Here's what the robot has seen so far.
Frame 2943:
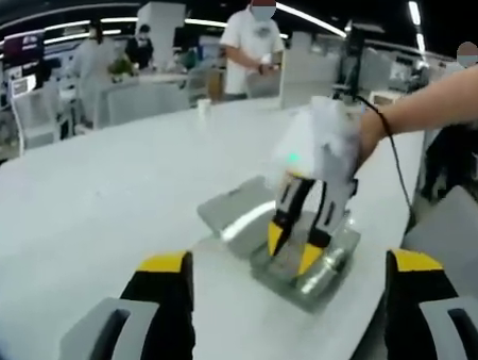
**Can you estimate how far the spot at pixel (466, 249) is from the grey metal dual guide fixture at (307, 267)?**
About 9.6 in.

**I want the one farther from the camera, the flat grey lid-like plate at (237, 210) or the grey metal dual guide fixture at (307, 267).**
The flat grey lid-like plate.

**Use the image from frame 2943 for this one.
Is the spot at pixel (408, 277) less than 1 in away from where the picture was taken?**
No.

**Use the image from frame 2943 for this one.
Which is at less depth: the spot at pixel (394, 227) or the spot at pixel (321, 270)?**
The spot at pixel (321, 270).

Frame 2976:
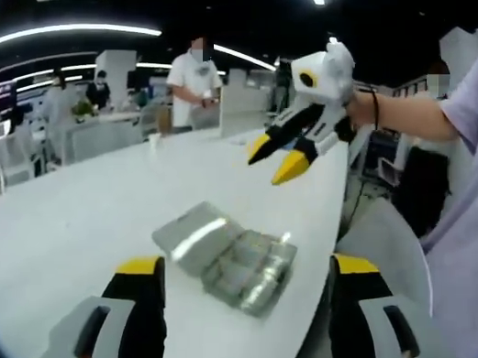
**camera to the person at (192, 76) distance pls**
About 59.9 in.

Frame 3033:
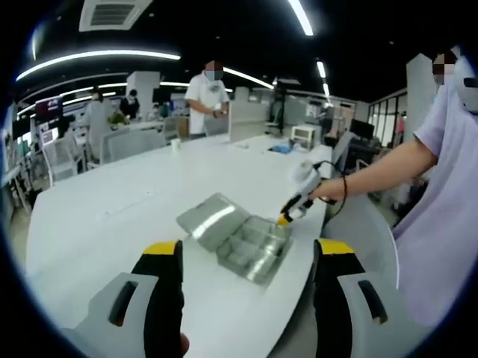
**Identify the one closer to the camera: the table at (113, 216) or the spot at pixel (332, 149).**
The table at (113, 216).

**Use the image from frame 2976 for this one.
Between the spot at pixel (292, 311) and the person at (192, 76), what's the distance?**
About 69.4 in.

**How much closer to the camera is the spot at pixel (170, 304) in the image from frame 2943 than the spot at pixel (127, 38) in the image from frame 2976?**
142.8 in.

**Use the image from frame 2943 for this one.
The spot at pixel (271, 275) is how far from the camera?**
About 11.9 in.

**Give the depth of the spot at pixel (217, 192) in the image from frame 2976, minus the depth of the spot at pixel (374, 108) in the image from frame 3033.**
-136.9 in.

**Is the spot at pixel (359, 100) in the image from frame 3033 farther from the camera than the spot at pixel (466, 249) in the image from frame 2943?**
Yes.

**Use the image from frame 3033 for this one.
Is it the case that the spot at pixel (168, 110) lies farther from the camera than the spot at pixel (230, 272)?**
Yes.

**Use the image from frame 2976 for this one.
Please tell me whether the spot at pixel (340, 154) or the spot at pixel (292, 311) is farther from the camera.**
The spot at pixel (340, 154).

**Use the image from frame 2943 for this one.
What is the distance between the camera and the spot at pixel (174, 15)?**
About 180.3 in.

